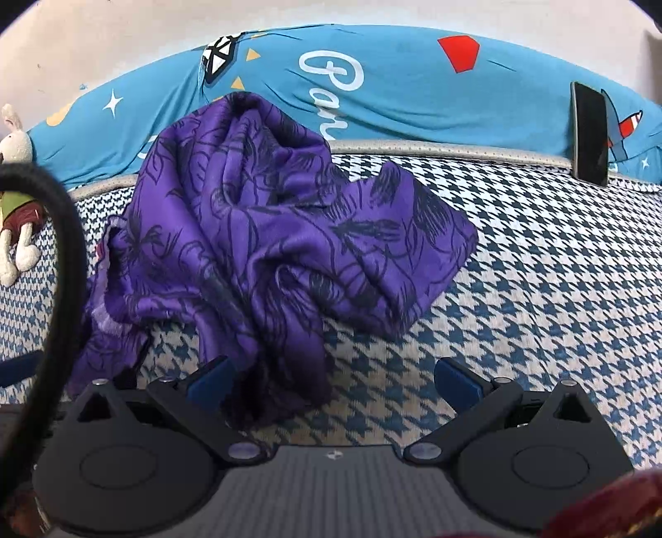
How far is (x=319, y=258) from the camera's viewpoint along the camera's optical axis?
180 mm

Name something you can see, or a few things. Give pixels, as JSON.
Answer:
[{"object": "dark phone", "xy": [590, 133]}, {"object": "black cable", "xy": [62, 248]}]

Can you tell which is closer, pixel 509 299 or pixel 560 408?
pixel 560 408

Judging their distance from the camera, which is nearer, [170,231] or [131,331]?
[170,231]

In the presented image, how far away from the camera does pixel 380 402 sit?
0.665ft

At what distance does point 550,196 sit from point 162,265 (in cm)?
42.6

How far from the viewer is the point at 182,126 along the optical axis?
0.746 feet

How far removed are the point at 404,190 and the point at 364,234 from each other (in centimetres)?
4.6

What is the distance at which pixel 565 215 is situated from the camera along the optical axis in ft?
0.949

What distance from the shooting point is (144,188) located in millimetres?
194

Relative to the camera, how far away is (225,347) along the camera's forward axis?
16.7 centimetres

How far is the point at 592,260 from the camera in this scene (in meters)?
0.249

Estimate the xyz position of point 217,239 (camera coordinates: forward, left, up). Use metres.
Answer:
(0.186, 0.074, 0.031)

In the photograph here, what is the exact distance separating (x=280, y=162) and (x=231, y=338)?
16.1cm

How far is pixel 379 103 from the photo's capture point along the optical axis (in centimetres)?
35.3

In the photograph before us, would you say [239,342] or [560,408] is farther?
[239,342]

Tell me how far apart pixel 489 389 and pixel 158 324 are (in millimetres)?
268

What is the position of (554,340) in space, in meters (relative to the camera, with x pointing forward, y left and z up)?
(0.212, -0.188, -0.045)
